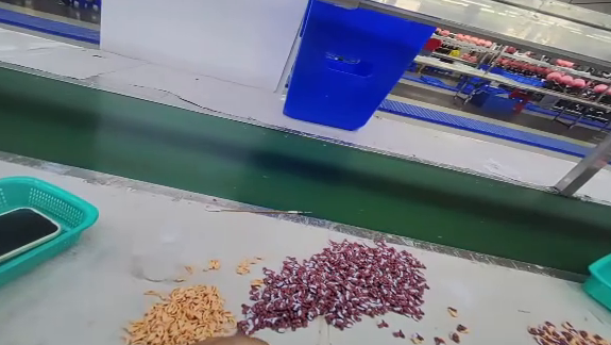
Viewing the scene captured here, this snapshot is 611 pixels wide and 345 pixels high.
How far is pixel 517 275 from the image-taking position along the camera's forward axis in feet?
2.066

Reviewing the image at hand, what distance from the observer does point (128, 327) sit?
0.376 metres

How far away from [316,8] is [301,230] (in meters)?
0.706

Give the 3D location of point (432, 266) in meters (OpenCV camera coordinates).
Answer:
(0.204, 0.194, 0.584)

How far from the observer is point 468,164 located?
1.062 metres

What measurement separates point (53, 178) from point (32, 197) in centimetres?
8.8

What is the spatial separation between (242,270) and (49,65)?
37.75 inches

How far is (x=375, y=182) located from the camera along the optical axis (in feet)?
2.808

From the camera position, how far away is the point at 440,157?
1039 mm

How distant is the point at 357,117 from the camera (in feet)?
3.479

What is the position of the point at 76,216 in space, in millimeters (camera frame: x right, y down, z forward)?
(-287, 71, 436)

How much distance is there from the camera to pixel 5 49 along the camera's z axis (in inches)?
36.22

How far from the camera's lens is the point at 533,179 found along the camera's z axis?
1.108 metres

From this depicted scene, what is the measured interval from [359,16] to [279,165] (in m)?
0.547

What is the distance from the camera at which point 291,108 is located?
101.7 cm

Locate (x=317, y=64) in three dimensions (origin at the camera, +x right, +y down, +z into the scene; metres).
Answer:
(0.035, -0.408, 0.909)
